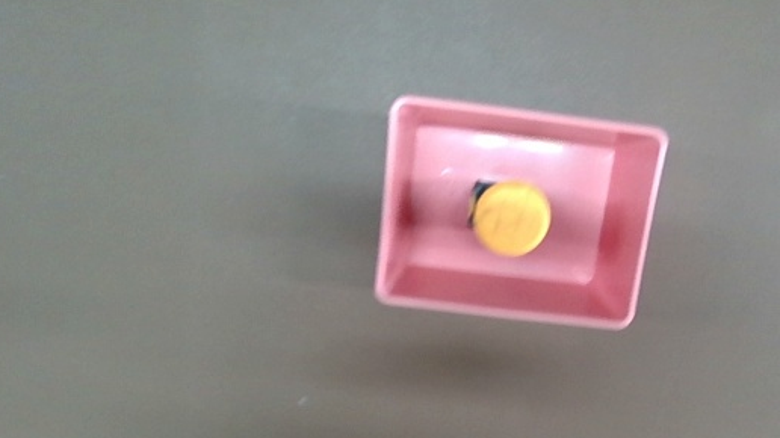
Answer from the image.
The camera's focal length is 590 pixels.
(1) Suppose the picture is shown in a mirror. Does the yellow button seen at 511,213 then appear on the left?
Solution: yes
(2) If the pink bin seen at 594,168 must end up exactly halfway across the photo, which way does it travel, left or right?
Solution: left
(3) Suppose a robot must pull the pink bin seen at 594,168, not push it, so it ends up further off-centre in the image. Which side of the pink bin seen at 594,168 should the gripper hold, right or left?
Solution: right
